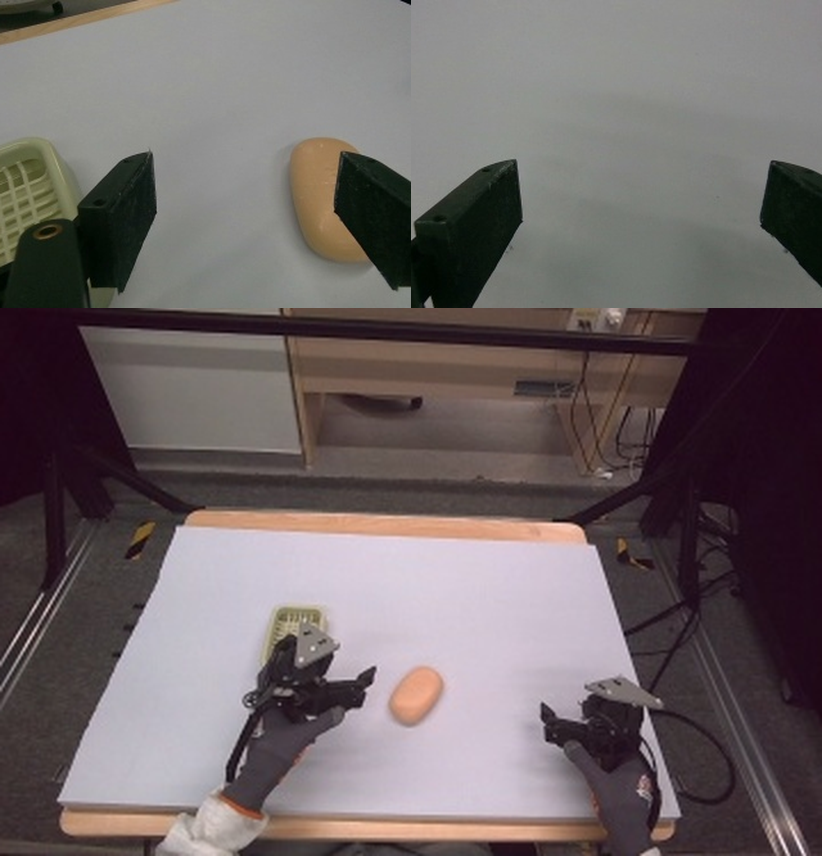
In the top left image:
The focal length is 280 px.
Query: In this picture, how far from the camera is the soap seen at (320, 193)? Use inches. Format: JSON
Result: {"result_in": 6.9}
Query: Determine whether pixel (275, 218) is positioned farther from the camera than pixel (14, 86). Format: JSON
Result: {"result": false}
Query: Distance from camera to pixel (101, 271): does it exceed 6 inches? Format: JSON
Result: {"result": false}
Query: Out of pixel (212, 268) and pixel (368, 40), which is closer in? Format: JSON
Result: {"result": "pixel (212, 268)"}
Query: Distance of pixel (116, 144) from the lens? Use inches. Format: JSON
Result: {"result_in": 9.1}
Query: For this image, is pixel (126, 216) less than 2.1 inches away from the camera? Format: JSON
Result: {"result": false}
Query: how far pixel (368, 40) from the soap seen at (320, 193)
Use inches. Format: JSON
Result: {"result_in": 10.0}
